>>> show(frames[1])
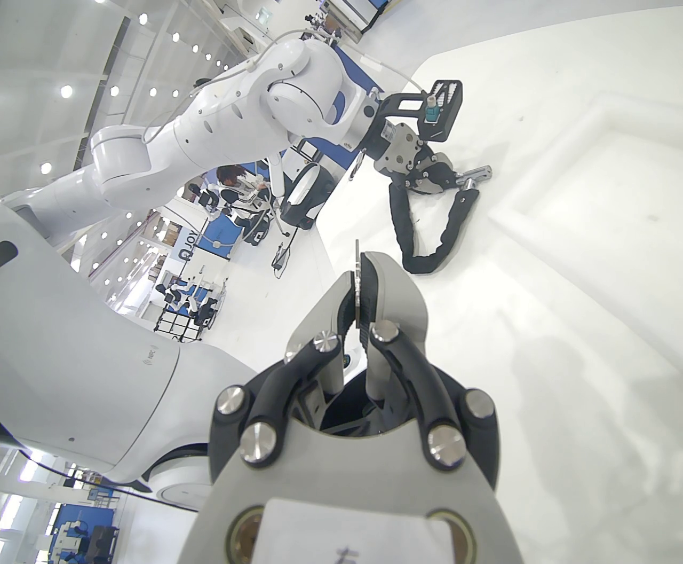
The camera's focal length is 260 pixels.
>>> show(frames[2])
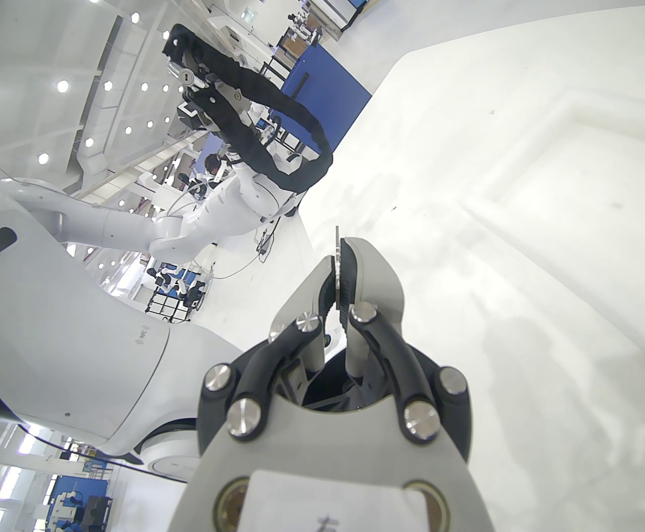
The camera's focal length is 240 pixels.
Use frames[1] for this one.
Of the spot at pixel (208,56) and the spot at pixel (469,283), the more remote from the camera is the spot at pixel (208,56).
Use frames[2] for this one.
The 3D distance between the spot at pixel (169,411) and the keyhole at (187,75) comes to 18.5 inches.
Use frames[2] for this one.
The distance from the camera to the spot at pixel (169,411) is 13.6 inches.
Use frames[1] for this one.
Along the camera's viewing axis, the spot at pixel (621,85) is 10.4 inches out.
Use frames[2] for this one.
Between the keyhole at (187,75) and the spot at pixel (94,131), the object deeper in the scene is the spot at pixel (94,131).
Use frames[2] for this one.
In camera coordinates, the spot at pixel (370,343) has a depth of 3.2 inches.
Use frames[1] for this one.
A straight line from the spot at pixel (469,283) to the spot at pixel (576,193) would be 5.6 inches long.
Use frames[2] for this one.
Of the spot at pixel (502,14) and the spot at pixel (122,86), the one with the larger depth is the spot at pixel (122,86).
